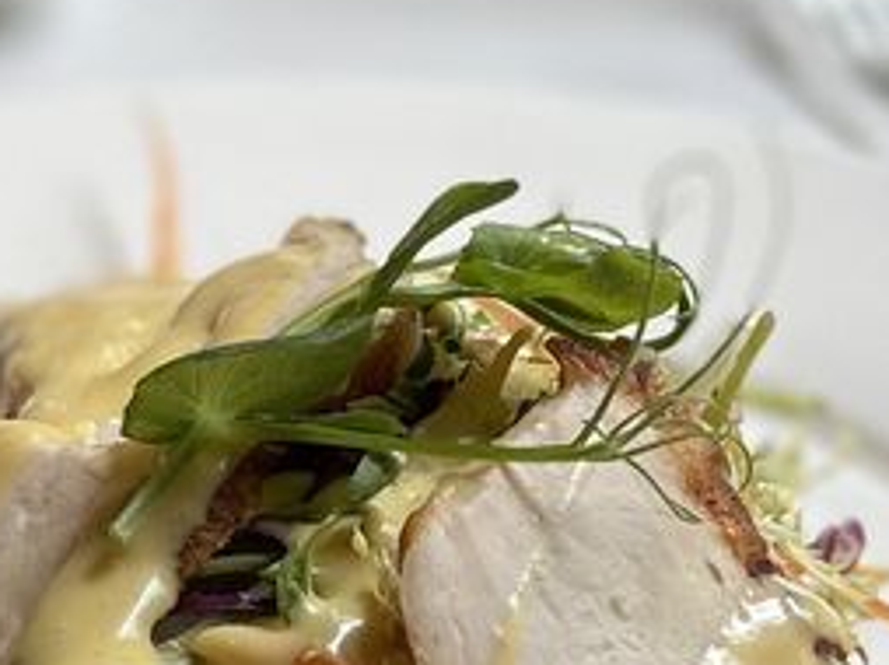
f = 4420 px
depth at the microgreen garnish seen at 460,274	41 cm
